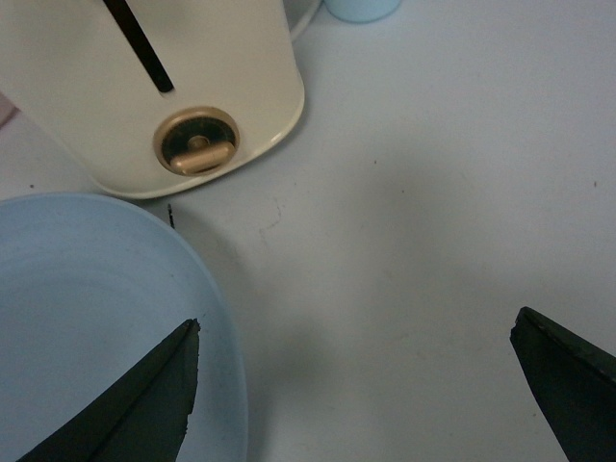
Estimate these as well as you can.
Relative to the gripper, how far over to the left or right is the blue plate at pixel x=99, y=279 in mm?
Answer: Left: 116 millimetres
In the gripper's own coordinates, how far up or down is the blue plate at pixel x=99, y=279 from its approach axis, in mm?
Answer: Down: 48 millimetres
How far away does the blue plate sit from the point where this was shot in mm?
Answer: 196 millimetres
